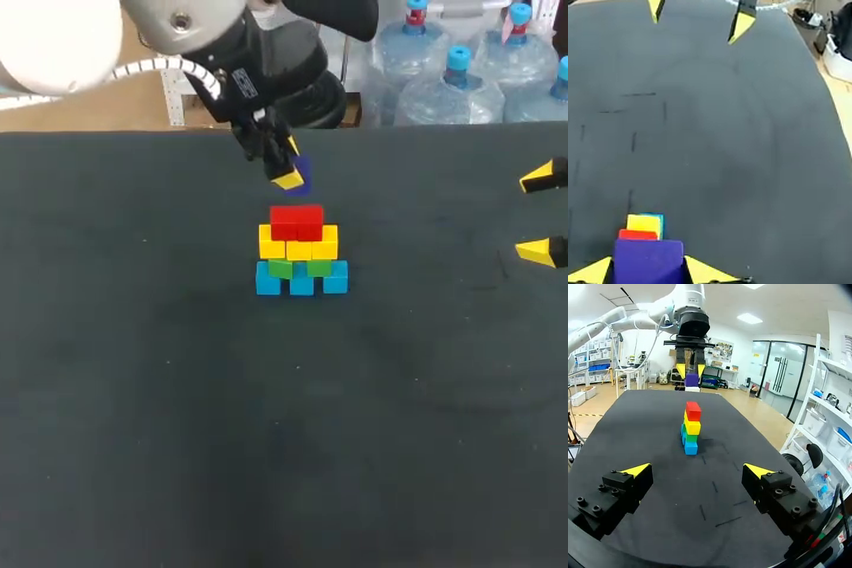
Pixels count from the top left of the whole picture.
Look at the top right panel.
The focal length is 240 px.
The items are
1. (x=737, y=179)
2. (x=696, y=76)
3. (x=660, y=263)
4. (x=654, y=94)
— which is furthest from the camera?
(x=696, y=76)

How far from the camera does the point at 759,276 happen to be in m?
0.279

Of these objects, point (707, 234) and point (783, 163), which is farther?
point (783, 163)

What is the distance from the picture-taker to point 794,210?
1.089 ft

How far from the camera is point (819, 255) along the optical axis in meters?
0.304

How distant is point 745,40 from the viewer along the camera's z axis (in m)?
0.500

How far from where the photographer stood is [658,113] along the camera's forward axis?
373 millimetres

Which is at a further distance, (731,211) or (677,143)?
(677,143)

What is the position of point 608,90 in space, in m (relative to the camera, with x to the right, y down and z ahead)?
(-0.171, -0.093, 0.383)

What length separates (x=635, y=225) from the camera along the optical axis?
20.3 cm

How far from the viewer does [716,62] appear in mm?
450

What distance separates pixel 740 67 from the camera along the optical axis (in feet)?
1.483

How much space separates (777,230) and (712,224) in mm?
95

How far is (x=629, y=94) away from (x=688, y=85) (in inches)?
4.06

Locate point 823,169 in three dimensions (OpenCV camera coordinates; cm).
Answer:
(19.7, 3.9, 37.5)

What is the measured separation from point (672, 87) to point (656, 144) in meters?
0.115

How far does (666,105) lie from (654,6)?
17.4cm
